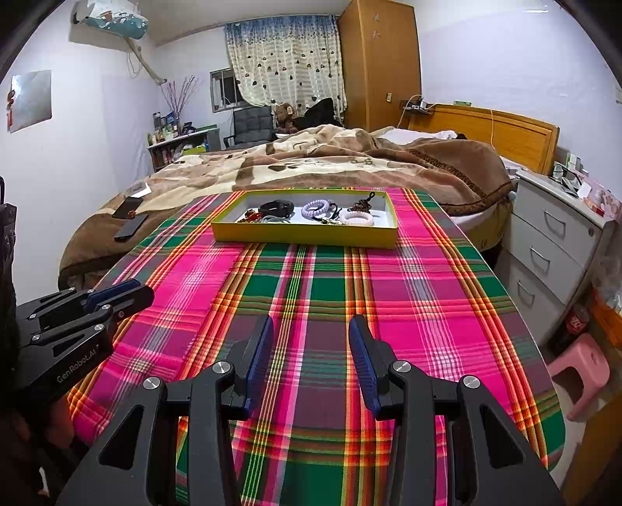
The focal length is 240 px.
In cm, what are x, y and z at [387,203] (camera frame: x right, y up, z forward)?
(14.1, 10.4, 41.0)

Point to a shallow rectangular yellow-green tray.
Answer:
[305, 235]

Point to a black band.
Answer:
[277, 207]

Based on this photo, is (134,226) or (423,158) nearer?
(134,226)

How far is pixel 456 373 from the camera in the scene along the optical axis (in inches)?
6.21

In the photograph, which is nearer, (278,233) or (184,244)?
(278,233)

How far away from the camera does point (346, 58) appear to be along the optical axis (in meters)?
1.858

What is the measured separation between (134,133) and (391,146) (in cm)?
233.3

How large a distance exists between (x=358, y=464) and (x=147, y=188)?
1.110 meters

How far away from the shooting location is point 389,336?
20.1 cm

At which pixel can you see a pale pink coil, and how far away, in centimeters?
(358, 217), 39.9 centimeters

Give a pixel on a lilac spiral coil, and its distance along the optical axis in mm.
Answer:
(316,209), 426 mm

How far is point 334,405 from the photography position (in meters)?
0.151

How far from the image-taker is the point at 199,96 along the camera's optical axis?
82.59 inches

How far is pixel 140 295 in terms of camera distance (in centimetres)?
15.1

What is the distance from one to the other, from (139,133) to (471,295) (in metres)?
2.787

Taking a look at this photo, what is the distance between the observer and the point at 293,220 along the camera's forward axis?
1.330 feet

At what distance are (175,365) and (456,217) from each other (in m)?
0.788

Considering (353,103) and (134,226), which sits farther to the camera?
(353,103)

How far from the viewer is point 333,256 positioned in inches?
12.24

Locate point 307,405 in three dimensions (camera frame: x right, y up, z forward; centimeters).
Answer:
(-0.1, -10.6, 15.3)
